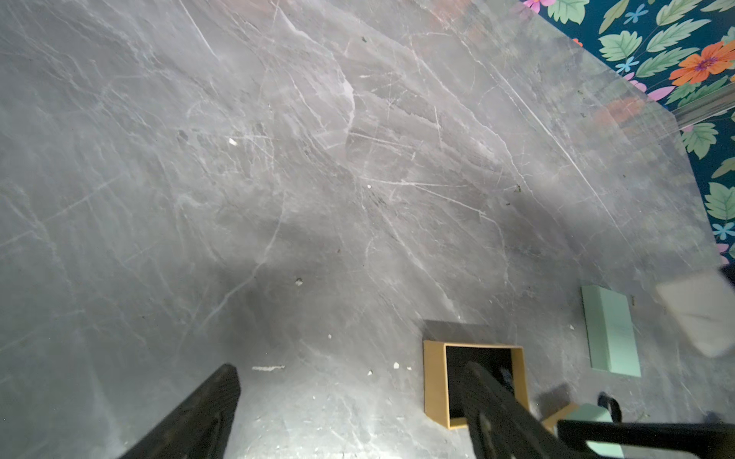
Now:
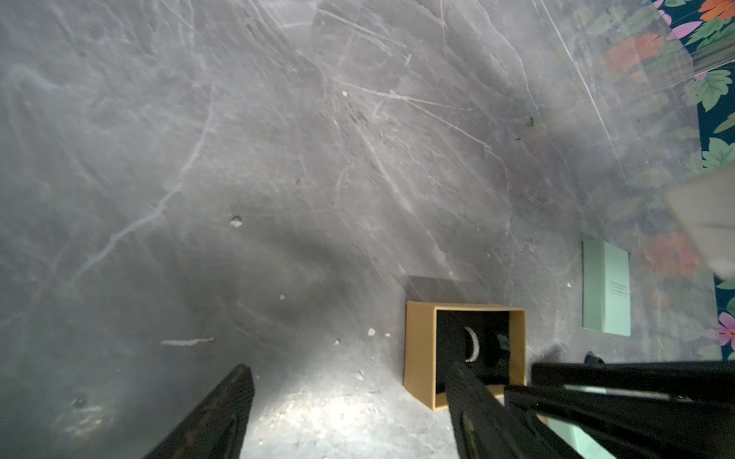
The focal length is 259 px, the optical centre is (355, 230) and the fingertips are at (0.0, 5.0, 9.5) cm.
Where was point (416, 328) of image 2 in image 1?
[431, 362]
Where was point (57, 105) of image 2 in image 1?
[200, 215]
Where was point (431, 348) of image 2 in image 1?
[443, 379]
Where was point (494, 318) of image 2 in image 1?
[496, 354]
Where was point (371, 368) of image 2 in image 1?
[397, 396]
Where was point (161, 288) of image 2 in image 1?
[253, 329]
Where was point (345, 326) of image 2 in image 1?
[375, 360]
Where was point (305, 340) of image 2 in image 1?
[346, 370]
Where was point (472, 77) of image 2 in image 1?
[464, 161]
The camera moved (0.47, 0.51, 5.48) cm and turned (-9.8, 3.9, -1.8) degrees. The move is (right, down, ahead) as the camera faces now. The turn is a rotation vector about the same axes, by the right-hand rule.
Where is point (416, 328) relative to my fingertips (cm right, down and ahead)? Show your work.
Match in image 1: (431, 362)
Lens distortion: small, but non-square pixels can throw off triangulation
Depth ~ 14.8 cm
Right of the camera ~ 3.5 cm
Down from the camera ~ 5.3 cm
Offset = (right, down, depth) - fingertips = (3.5, 5.3, 14.8) - (0.0, 5.0, 9.5) = (3.5, 0.3, 5.3) cm
Is that point where the fingertips would close? no
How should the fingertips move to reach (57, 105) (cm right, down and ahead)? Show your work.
Match in image 1: (200, 215)
Lens distortion: small
With the camera's turn undone = (200, 215) rotated by (9.8, -3.9, 1.8) degrees = (172, 162)
Shift in x = 172 - 57 = 115 px
Pixels from centre = 172 - 355 = -183 px
Depth = (focal length * move right - pixels from centre * move ahead) / shift = (259 * 0.47 - (-183) * 5.48) / 115 = (121.73 - (-1002.84)) / 115 = 1124.57 / 115 = 9.8 cm
Right of the camera ~ -11.3 cm
Down from the camera ~ -4.4 cm
Offset = (right, down, depth) - fingertips = (-11.3, -4.4, 9.8) - (0.0, 5.0, 9.5) = (-11.3, -9.4, 0.3) cm
Is that point where the fingertips would close? no
